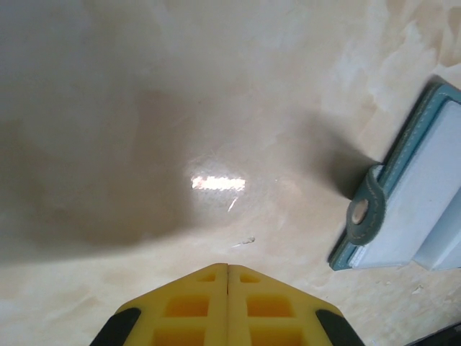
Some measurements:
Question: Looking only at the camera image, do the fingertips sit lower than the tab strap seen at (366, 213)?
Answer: Yes.

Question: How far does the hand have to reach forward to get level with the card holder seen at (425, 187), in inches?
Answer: I'd say 2.4 in.

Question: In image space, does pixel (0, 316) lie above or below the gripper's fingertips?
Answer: Pixel (0, 316) appears below the gripper's fingertips in the photo.

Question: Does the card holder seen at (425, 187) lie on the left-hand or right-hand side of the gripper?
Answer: I'm going with right.

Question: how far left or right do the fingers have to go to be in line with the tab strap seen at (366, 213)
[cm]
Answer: Best guess: 6.4 cm right.

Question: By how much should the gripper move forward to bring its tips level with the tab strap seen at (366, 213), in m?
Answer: That'd be 0.041 m.

